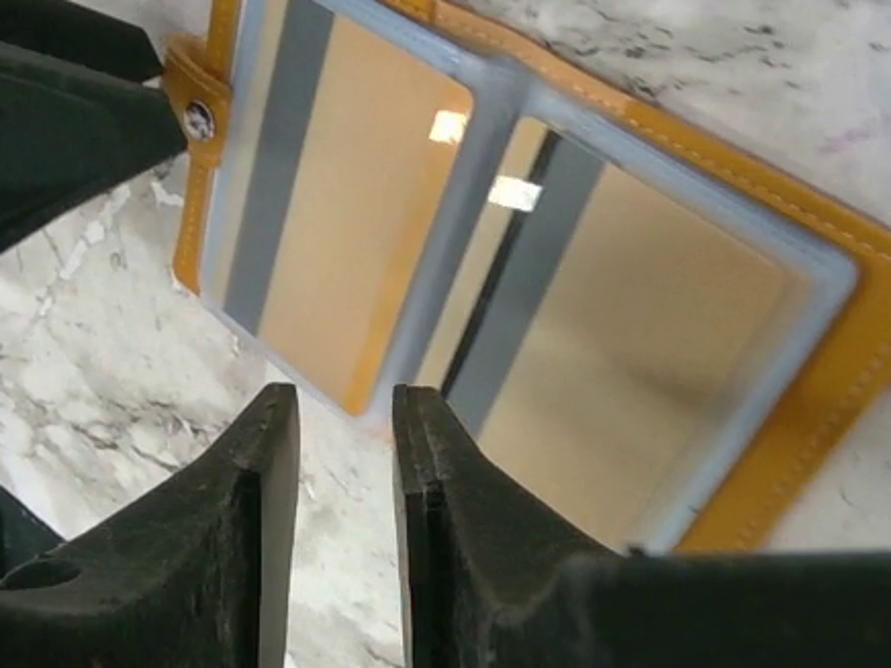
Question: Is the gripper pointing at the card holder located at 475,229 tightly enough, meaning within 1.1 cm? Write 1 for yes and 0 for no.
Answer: 0

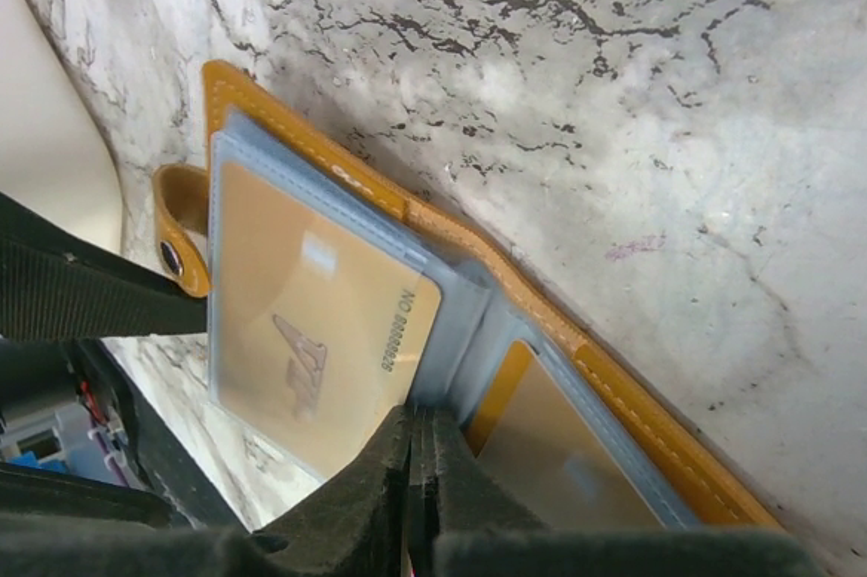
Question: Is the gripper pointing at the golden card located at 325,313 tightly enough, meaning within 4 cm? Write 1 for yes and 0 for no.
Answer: 1

